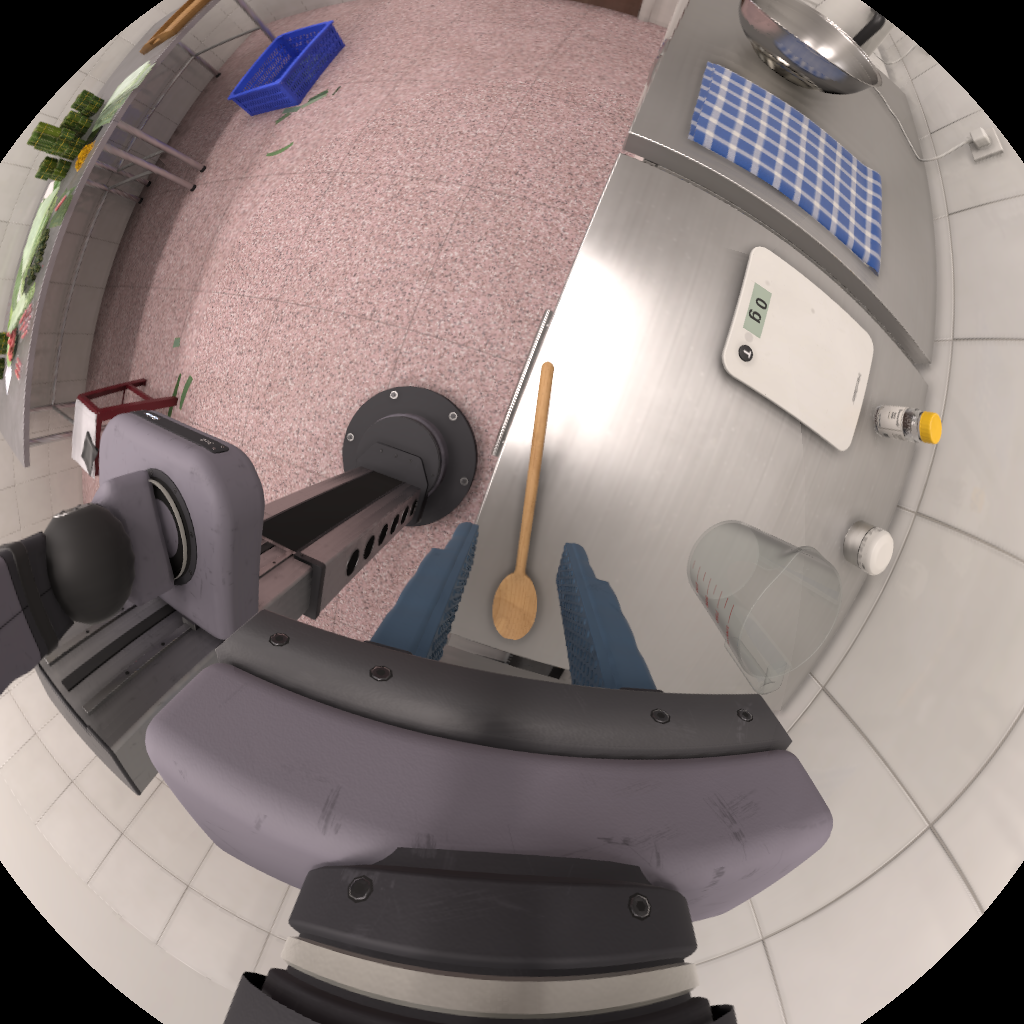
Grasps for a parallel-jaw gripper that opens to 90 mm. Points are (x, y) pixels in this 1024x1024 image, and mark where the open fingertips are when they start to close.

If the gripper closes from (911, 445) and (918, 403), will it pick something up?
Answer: Yes

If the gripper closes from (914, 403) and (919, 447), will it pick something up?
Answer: Yes

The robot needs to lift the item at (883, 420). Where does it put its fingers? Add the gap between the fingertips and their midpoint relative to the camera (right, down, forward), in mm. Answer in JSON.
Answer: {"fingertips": [[915, 449], [917, 401]], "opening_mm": 61, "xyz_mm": [497, -106, 253]}

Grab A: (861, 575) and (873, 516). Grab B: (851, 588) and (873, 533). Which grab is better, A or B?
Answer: A

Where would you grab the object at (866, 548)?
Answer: [[855, 574], [878, 519]]

